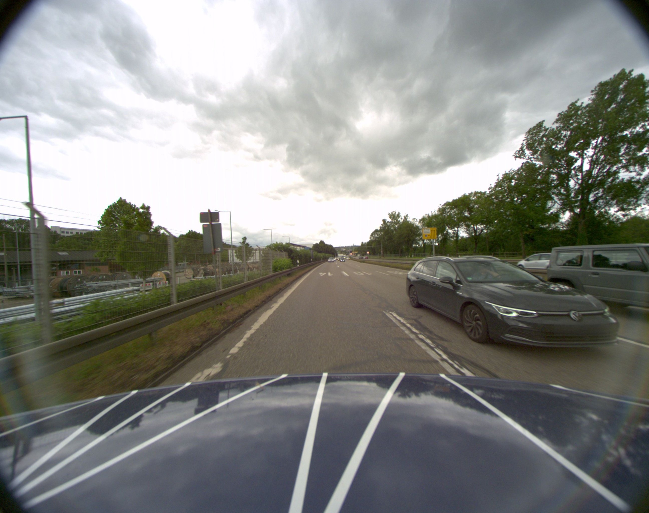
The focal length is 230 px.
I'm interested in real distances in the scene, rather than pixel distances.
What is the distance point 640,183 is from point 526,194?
9.12 metres

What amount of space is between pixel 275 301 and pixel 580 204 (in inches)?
1515

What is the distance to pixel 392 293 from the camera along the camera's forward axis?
9732 millimetres

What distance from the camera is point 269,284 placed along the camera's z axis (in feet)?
34.8

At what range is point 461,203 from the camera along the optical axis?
151 feet

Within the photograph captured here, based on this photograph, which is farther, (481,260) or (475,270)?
(481,260)

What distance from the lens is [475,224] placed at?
141 ft

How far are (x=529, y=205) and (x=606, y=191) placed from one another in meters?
6.34

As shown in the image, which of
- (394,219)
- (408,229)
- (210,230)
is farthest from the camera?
(394,219)

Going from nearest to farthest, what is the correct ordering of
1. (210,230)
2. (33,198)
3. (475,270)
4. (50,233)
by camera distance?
(50,233) < (475,270) < (210,230) < (33,198)

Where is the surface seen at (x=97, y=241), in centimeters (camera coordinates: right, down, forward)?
(-4784, -365, 4776)

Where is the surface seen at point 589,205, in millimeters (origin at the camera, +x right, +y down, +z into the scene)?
(30309, -6110, 26207)

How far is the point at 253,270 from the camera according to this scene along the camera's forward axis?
1182 centimetres

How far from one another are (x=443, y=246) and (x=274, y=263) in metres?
55.8

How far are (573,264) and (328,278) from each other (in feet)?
40.7

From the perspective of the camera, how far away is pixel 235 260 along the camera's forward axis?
9647mm

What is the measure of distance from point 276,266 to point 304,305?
8599mm

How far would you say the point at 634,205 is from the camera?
21648mm

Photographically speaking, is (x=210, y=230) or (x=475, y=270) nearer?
(x=475, y=270)

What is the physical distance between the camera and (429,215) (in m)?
62.5

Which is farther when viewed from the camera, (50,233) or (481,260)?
(481,260)

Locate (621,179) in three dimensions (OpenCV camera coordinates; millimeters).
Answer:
(36049, -9704, 27774)

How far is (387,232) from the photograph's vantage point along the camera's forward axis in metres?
78.7
